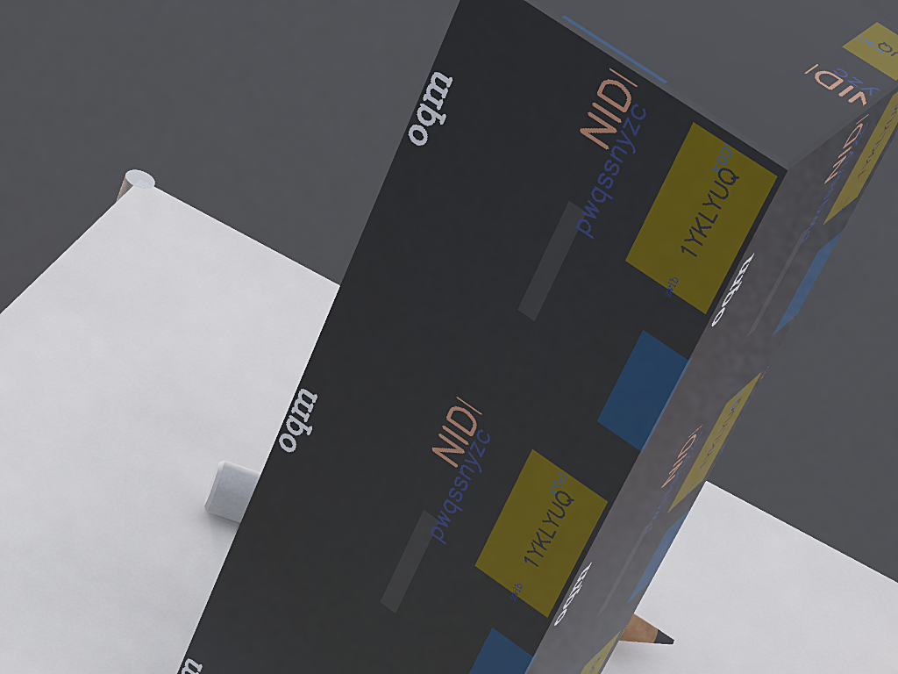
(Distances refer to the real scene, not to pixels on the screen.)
Euclidean distance pixel 298,43 to pixel 101,282 ... 120.2 inches
depth of pixel 298,43 ... 147.9 inches
greater camera distance (pixel 455,620, pixel 101,282) ... Pixel 101,282
estimated depth of pixel 849,247 ... 151.9 inches
measured depth of pixel 534,636 ... 20.7 inches
